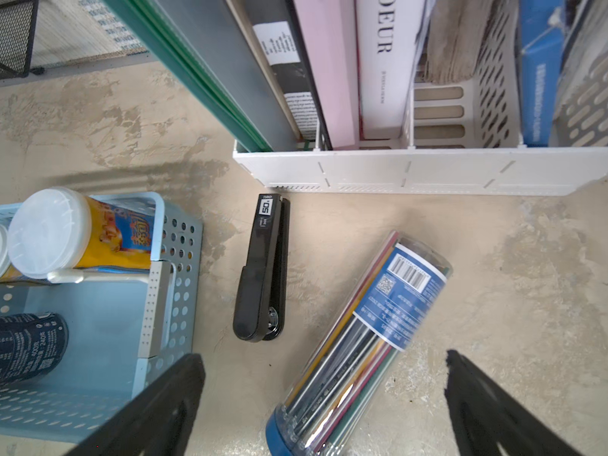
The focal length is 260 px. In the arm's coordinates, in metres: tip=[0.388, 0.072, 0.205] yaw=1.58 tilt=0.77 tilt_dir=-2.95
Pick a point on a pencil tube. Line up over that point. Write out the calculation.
Pencil tube: pixel (313, 421)
Going straight down, the gripper lands at: (352, 335)
Error right in the image ~ -0.034 m
Error up in the image ~ -0.064 m
Image right, in the arm's axes = (cos(yaw), sin(yaw)) = (cos(1.58), sin(1.58)) = (-0.009, 1.000)
Image up, in the arm's axes = (-sin(yaw), cos(yaw)) = (-1.000, -0.009)
Move = error right * image right + error up * image up = -0.034 * (-0.009, 1.000) + (-0.064) * (-1.000, -0.009) = (0.064, -0.033) m
Goal = tip + move = (0.388, 0.072) + (0.064, -0.033) = (0.452, 0.039) m
Length of the move = sqrt(0.064**2 + (-0.033)**2) = 0.072 m
Already lined up (within 0.02 m)? 0.072 >= 0.02, so no
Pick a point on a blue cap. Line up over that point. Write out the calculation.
Blue cap: pixel (272, 439)
Going straight down, the gripper lands at: (352, 335)
Error right in the image ~ -0.069 m
Error up in the image ~ -0.077 m
Image right, in the arm's axes = (cos(yaw), sin(yaw)) = (cos(1.58), sin(1.58)) = (-0.009, 1.000)
Image up, in the arm's axes = (-sin(yaw), cos(yaw)) = (-1.000, -0.009)
Move = error right * image right + error up * image up = -0.069 * (-0.009, 1.000) + (-0.077) * (-1.000, -0.009) = (0.078, -0.068) m
Goal = tip + move = (0.388, 0.072) + (0.078, -0.068) = (0.466, 0.004) m
Length of the move = sqrt(0.078**2 + (-0.068)**2) = 0.103 m
Already lined up (within 0.02 m)? 0.103 >= 0.02, so no
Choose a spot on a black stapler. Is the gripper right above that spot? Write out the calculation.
Black stapler: pixel (262, 284)
Going straight down, the gripper lands at: (352, 335)
Error right in the image ~ -0.086 m
Error up in the image ~ 0.043 m
Image right, in the arm's axes = (cos(yaw), sin(yaw)) = (cos(1.58), sin(1.58)) = (-0.009, 1.000)
Image up, in the arm's axes = (-sin(yaw), cos(yaw)) = (-1.000, -0.009)
Move = error right * image right + error up * image up = -0.086 * (-0.009, 1.000) + 0.043 * (-1.000, -0.009) = (-0.042, -0.086) m
Goal = tip + move = (0.388, 0.072) + (-0.042, -0.086) = (0.346, -0.014) m
Length of the move = sqrt((-0.042)**2 + (-0.086)**2) = 0.096 m
Lined up (within 0.02 m)? 0.096 >= 0.02, so no
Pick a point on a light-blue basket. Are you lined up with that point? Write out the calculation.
Light-blue basket: pixel (59, 406)
Going straight down, the gripper lands at: (352, 335)
Error right in the image ~ -0.316 m
Error up in the image ~ -0.074 m
Image right, in the arm's axes = (cos(yaw), sin(yaw)) = (cos(1.58), sin(1.58)) = (-0.009, 1.000)
Image up, in the arm's axes = (-sin(yaw), cos(yaw)) = (-1.000, -0.009)
Move = error right * image right + error up * image up = -0.316 * (-0.009, 1.000) + (-0.074) * (-1.000, -0.009) = (0.077, -0.315) m
Goal = tip + move = (0.388, 0.072) + (0.077, -0.315) = (0.465, -0.243) m
Length of the move = sqrt(0.077**2 + (-0.315)**2) = 0.324 m
Lined up (within 0.02 m)? 0.324 >= 0.02, so no
